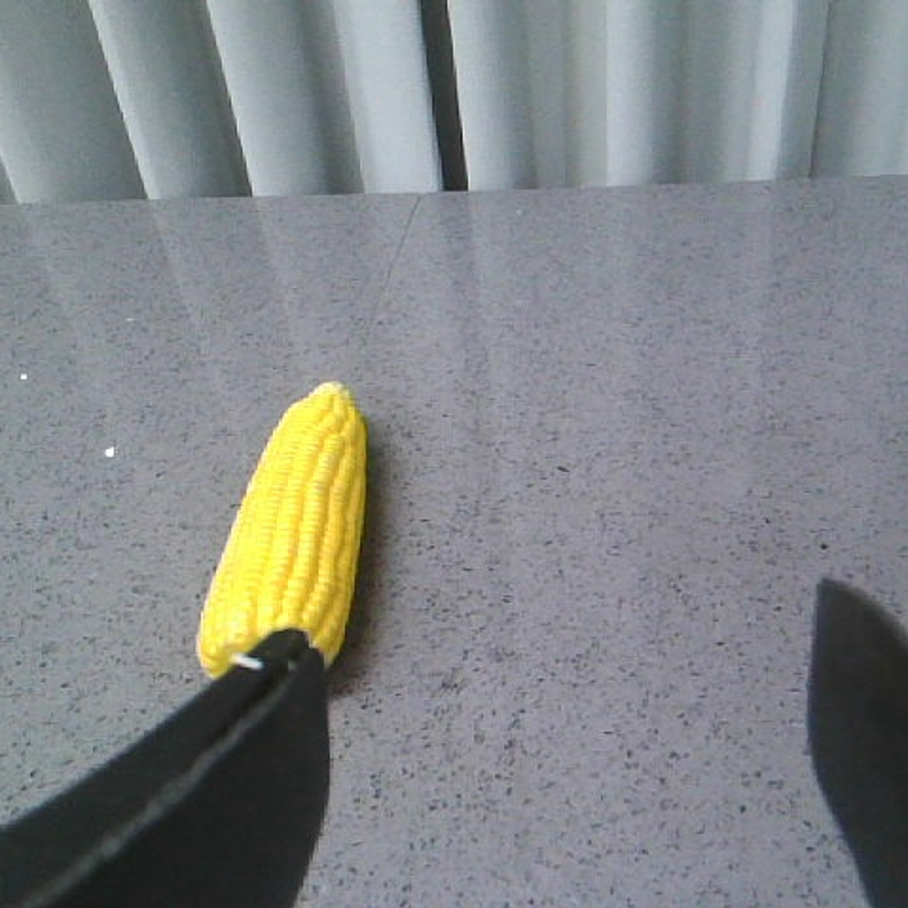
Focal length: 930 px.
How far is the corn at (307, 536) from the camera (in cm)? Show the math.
Real span ~ 5.1 cm
Endpoints: (233, 519), (360, 549)
Span in pixels = sqrt((360 - 233)**2 + (549 - 519)**2) = 130 px
Depth = focal length * real span / span in pixels = 930 * 5.1 / 130 = 36.5 cm
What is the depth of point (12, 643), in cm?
37.3
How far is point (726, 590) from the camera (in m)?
0.380
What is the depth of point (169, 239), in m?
0.687
